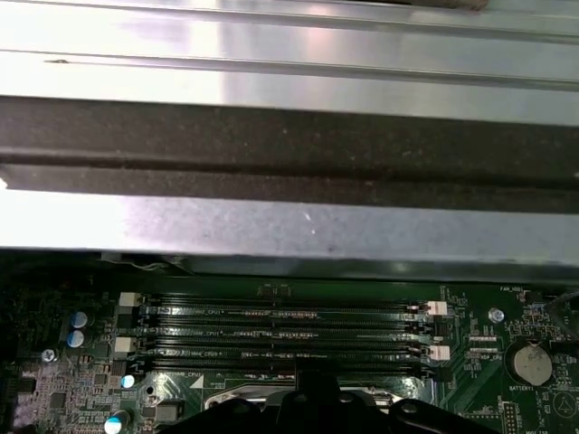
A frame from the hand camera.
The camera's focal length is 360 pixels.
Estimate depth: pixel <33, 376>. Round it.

0.17m

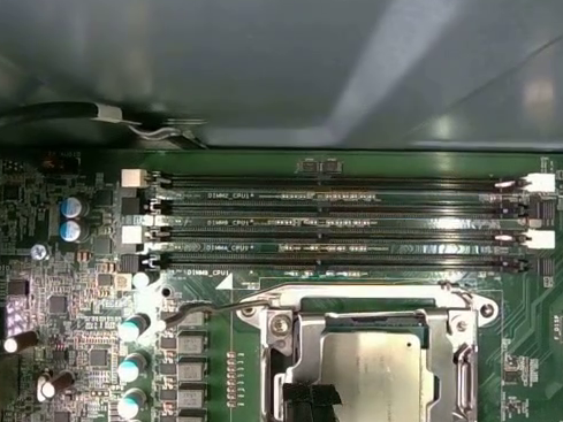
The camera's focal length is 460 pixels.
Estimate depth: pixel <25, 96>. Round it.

0.12m

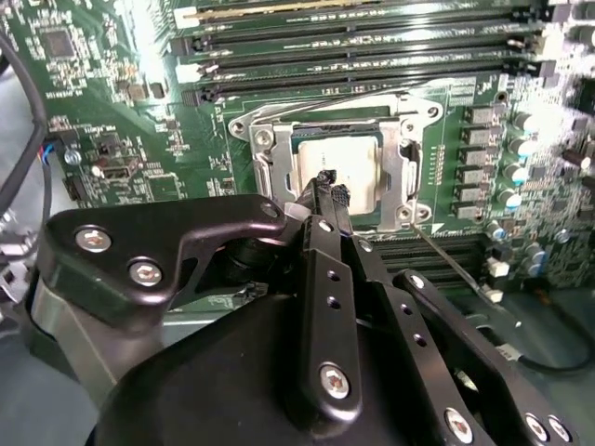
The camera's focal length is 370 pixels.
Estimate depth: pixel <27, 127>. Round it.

0.19m

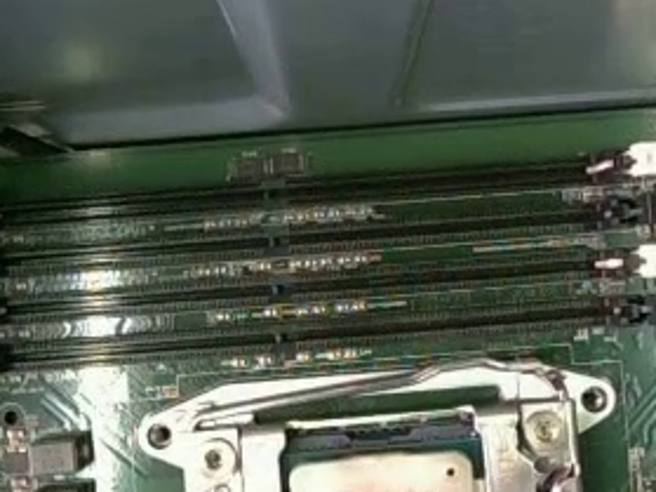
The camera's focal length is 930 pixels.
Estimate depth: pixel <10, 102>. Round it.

0.18m

